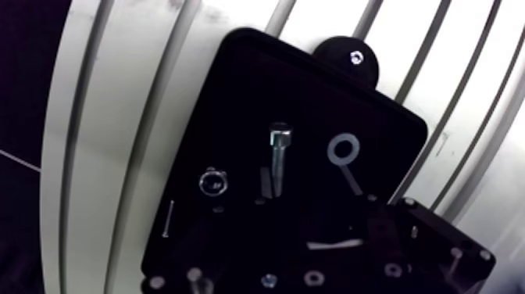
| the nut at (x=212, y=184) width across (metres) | 0.018 |
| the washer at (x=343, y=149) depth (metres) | 0.193 |
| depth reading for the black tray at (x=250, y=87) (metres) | 0.168 |
